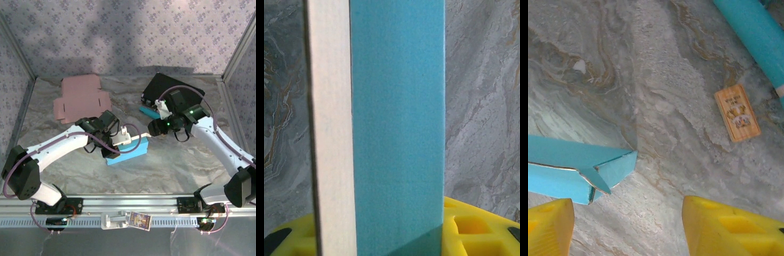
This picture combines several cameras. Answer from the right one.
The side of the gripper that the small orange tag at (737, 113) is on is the right.
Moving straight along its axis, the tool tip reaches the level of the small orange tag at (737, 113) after 14 centimeters.
